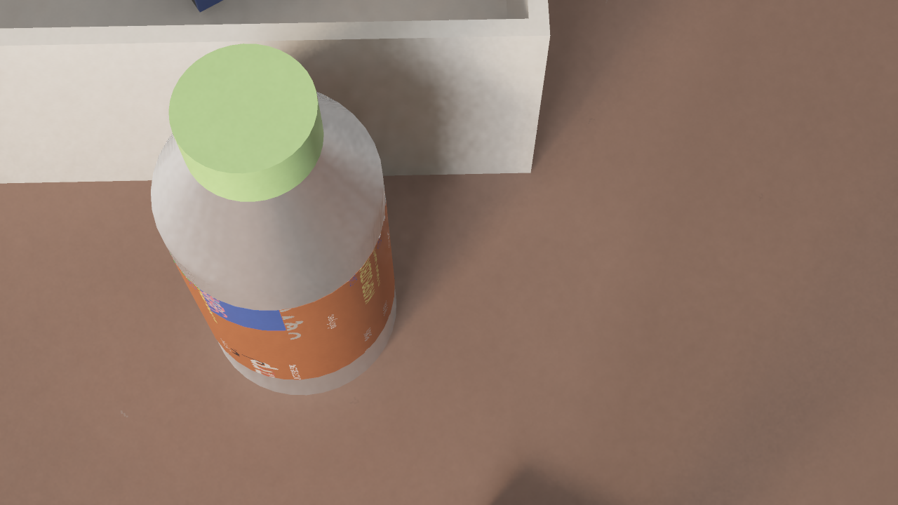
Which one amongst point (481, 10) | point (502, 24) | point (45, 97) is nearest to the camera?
point (502, 24)

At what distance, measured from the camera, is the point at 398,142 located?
347 mm

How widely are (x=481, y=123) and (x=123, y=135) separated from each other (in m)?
0.101

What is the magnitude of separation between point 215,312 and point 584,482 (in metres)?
0.112

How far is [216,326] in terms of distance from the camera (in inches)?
12.01

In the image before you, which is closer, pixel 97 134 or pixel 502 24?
pixel 502 24

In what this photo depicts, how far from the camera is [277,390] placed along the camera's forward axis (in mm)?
338

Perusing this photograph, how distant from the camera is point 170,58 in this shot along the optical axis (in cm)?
30.4

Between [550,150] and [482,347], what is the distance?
0.220 ft

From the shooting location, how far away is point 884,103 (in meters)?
0.377

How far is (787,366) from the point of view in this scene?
343 millimetres

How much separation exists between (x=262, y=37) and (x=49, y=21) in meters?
0.120

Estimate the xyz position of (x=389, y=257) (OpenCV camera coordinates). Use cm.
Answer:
(-1.5, 0.1, 30.7)

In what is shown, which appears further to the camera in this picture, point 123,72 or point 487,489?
point 487,489

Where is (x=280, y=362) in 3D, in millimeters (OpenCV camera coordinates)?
(-43, 29, 312)

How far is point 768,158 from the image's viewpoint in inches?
14.53

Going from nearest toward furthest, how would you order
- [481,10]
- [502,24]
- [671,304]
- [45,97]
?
[502,24] < [45,97] < [671,304] < [481,10]

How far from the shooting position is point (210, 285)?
10.59 inches

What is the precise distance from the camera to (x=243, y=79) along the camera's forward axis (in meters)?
0.246

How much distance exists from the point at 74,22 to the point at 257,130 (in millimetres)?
171

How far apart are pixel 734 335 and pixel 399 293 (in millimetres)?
97

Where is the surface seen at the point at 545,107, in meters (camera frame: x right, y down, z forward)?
(0.030, -0.045, 0.376)
